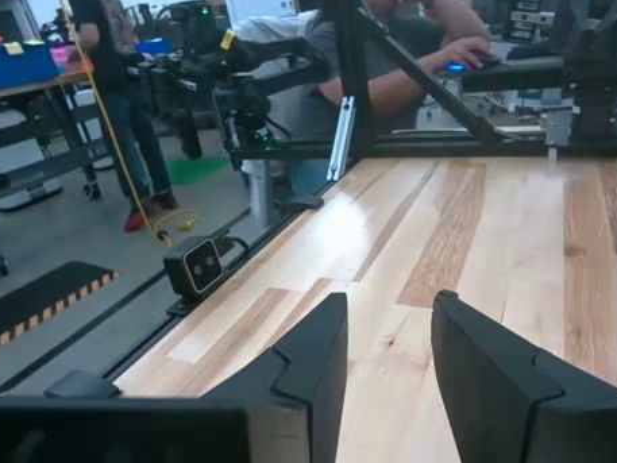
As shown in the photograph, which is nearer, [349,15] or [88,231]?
[349,15]

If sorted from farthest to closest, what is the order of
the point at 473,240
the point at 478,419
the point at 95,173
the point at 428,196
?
the point at 95,173 → the point at 428,196 → the point at 473,240 → the point at 478,419

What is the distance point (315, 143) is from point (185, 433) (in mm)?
829

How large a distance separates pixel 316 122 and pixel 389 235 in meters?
0.456

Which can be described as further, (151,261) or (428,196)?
(151,261)

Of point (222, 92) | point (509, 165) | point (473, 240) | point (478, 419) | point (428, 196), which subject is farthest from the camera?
point (222, 92)

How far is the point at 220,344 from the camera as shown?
0.376m

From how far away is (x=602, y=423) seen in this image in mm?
43

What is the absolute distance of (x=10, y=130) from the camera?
2.391 m

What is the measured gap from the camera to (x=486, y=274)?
0.391 meters

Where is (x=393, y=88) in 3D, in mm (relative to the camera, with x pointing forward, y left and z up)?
(749, -148, 247)

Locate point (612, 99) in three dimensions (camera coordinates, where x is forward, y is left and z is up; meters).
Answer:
(0.564, -0.416, 0.181)

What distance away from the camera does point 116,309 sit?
1886 mm

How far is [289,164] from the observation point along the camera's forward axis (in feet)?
2.904

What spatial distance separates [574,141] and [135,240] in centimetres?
228.4

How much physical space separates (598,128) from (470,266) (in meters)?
0.362

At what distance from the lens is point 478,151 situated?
68.1 cm

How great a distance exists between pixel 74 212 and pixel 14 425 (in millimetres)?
3406

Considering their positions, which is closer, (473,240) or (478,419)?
(478,419)

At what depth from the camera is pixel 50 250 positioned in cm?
254.7

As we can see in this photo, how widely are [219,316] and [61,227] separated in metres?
2.855

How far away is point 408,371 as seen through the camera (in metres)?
0.306

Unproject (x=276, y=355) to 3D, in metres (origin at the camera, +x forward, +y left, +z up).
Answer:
(0.072, 0.005, -0.020)
